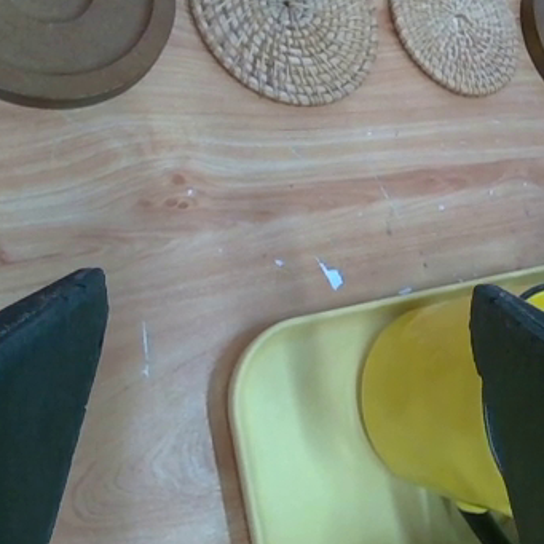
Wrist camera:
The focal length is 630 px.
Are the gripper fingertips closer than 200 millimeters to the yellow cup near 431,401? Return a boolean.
True
